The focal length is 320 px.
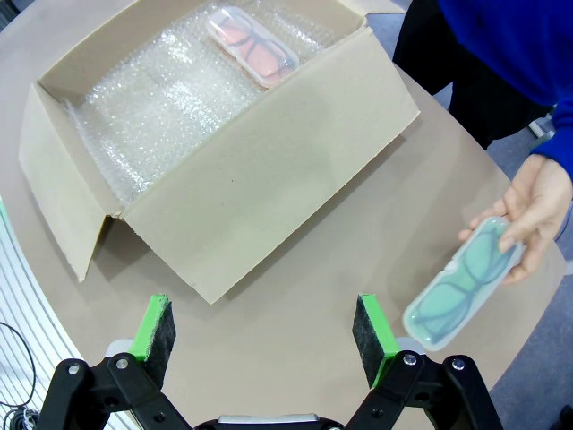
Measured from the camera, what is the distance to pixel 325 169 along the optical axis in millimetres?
334

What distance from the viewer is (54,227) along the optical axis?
0.33m

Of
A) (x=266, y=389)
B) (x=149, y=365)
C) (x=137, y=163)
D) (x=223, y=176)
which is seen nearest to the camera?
(x=149, y=365)

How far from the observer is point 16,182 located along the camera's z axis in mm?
385

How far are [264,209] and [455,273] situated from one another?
19.8 centimetres

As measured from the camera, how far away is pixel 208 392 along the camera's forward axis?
332 millimetres

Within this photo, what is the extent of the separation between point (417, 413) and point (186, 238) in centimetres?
33.5

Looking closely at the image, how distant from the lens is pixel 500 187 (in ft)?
1.27

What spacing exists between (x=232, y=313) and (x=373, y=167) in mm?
243

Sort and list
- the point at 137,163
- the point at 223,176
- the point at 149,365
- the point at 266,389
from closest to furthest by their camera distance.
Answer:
the point at 149,365, the point at 223,176, the point at 266,389, the point at 137,163

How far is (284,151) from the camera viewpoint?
315 mm

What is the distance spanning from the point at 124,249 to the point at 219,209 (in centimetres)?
15.7

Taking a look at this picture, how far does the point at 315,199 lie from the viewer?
335 millimetres

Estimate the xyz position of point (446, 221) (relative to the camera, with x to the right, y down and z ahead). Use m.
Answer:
(0.200, 0.000, 0.375)

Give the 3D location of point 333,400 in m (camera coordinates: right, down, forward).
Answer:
(0.053, 0.206, 0.331)

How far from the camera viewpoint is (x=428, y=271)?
362 millimetres

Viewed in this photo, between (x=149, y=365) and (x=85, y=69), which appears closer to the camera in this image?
(x=149, y=365)

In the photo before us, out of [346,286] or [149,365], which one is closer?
[149,365]

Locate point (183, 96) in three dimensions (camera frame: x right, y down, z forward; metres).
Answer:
(-0.139, -0.169, 0.402)

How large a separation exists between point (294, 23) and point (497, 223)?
0.38m

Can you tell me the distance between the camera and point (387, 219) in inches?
14.76

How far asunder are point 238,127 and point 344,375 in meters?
0.29

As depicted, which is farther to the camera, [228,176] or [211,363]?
[211,363]
